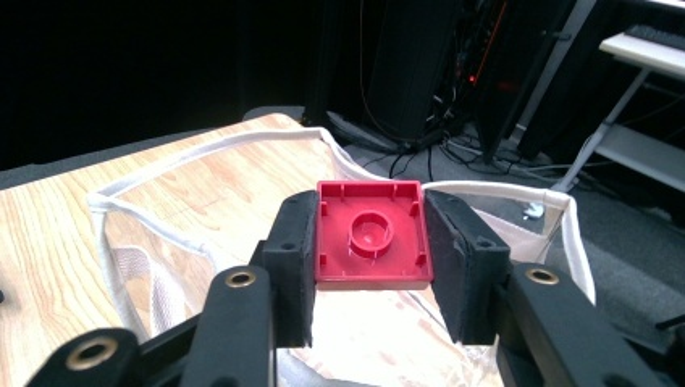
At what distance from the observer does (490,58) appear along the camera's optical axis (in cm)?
182.1

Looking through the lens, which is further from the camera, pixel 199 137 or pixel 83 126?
pixel 83 126

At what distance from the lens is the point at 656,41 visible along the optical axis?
121.3cm

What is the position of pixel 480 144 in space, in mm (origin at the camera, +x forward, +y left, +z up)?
(1814, -718, 255)

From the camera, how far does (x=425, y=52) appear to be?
143.1 cm

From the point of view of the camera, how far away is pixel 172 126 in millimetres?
1468

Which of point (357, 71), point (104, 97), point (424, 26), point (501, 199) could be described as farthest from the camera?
point (357, 71)

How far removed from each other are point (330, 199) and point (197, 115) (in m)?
1.562

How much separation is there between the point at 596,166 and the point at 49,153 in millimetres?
2402

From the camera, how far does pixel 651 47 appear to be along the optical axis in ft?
3.800

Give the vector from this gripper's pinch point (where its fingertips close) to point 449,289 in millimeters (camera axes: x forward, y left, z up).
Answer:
(-34, -15, -15)

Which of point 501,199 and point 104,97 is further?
point 104,97

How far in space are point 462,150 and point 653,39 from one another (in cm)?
85.9

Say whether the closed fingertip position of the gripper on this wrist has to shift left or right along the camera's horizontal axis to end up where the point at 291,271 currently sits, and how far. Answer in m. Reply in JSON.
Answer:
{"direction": "left", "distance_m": 0.019}

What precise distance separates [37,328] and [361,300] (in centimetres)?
29.5

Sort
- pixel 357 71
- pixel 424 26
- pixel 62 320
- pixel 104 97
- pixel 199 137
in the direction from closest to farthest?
1. pixel 62 320
2. pixel 199 137
3. pixel 104 97
4. pixel 424 26
5. pixel 357 71

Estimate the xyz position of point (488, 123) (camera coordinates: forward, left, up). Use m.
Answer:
(1.753, -0.735, 0.352)

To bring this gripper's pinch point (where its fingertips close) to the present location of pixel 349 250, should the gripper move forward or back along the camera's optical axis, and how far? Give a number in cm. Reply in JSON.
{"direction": "back", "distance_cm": 1.7}

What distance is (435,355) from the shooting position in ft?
1.109

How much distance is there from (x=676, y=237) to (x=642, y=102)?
63.3 cm

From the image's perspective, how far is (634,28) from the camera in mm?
1278

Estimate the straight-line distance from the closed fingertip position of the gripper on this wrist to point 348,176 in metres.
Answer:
0.128

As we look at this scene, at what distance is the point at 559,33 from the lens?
1.282 meters

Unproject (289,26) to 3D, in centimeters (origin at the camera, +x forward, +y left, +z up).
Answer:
(150.8, 22.4, 72.1)

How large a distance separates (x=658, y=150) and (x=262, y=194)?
1.731 metres

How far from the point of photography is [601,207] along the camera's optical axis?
1674mm
